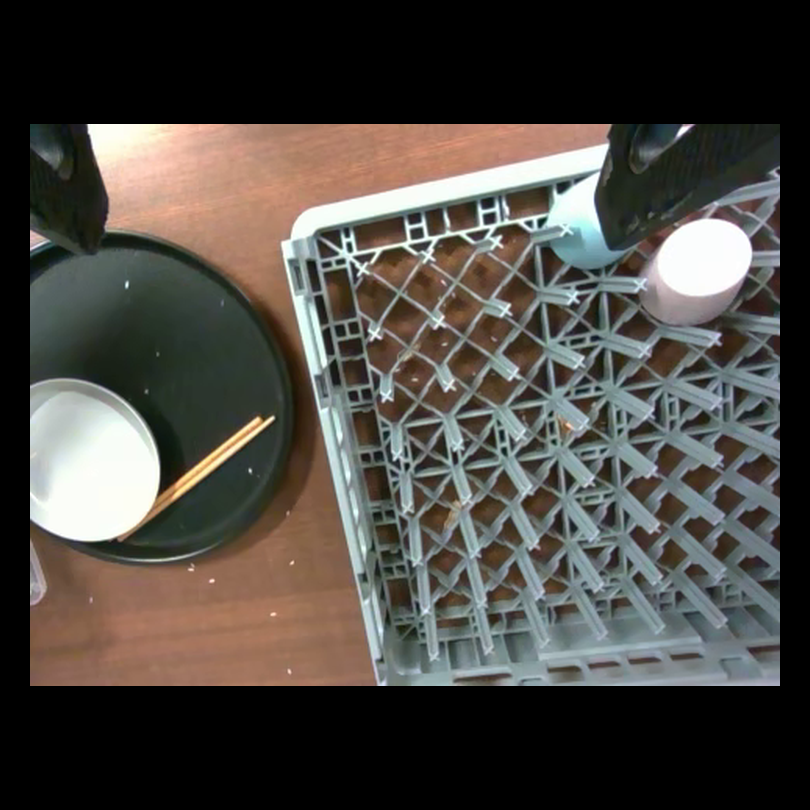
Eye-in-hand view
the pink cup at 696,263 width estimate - 72 millimetres.
